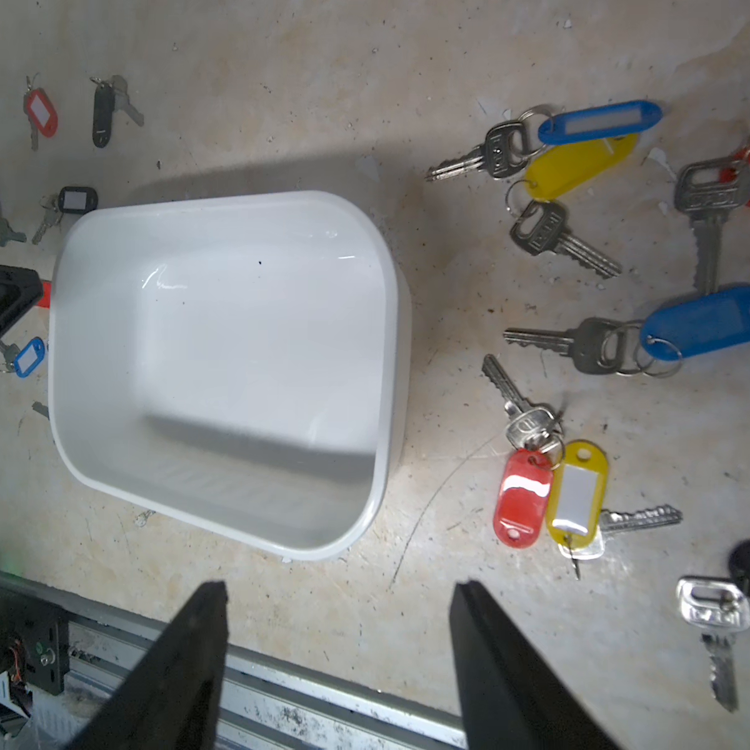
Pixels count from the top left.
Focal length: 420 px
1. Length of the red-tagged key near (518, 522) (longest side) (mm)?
48 mm
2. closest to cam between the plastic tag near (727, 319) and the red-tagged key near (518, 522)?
the plastic tag
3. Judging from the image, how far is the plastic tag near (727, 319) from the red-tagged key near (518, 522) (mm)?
122 mm
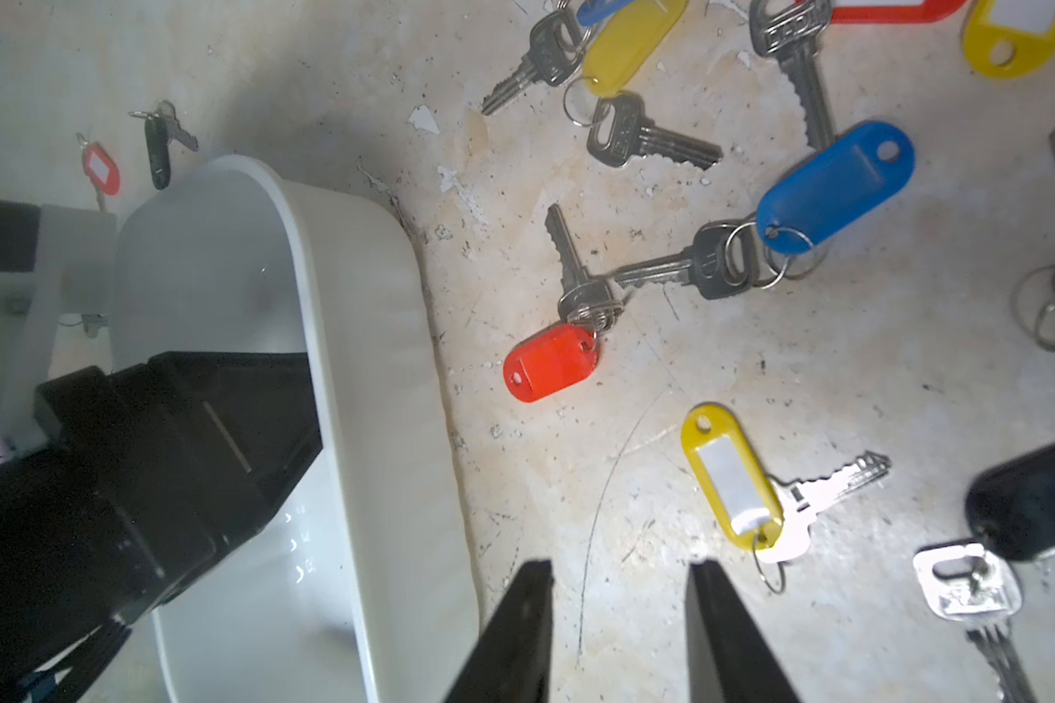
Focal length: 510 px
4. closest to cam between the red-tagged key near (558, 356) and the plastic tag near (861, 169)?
the plastic tag
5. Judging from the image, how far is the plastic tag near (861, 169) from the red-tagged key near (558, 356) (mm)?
122 mm
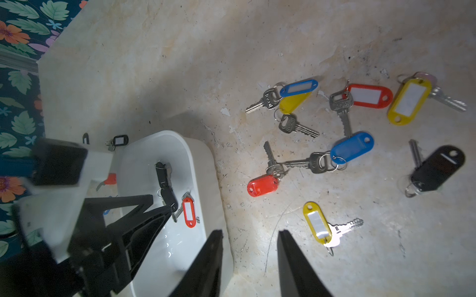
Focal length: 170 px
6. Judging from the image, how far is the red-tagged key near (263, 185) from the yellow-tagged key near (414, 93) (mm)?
192 mm
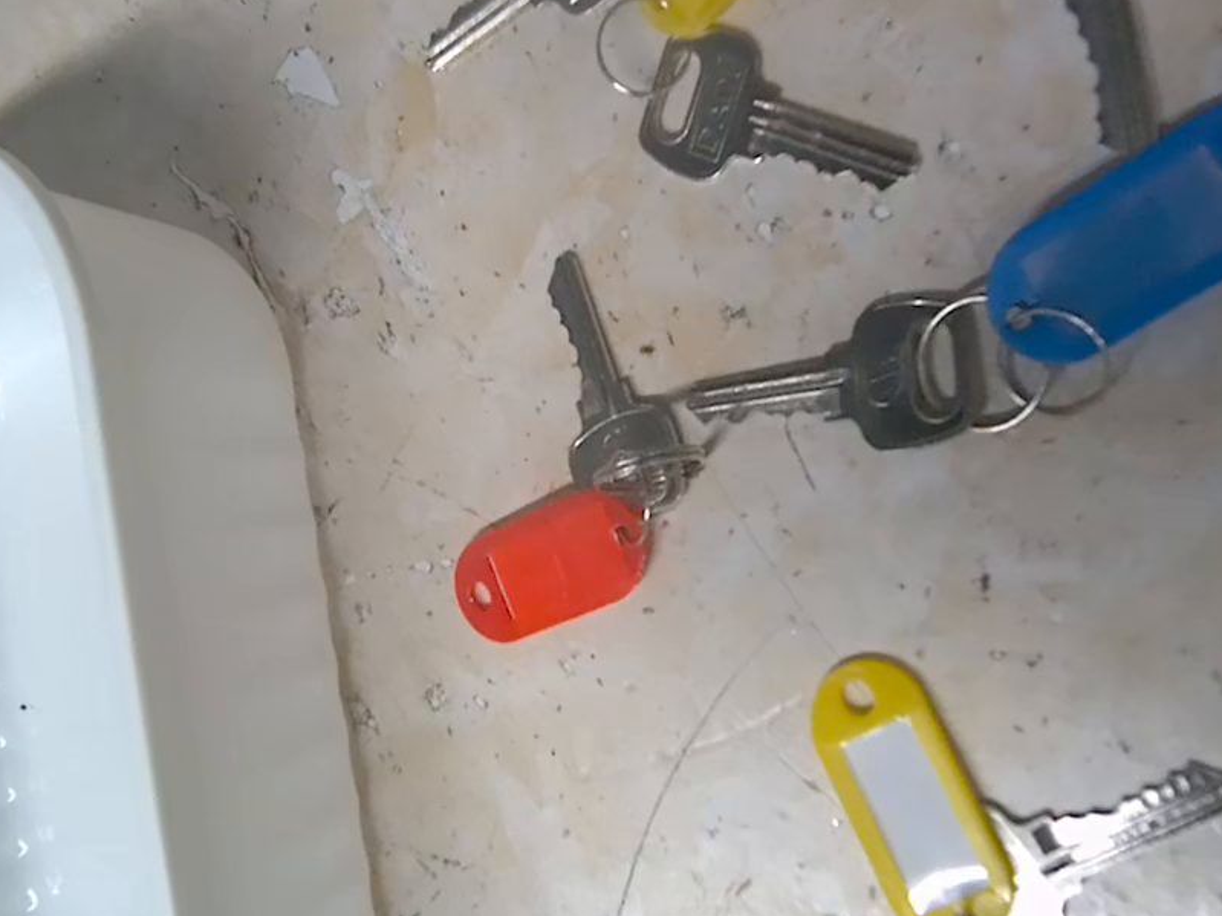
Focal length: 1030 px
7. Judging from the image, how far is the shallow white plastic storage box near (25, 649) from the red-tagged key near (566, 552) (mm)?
190 mm
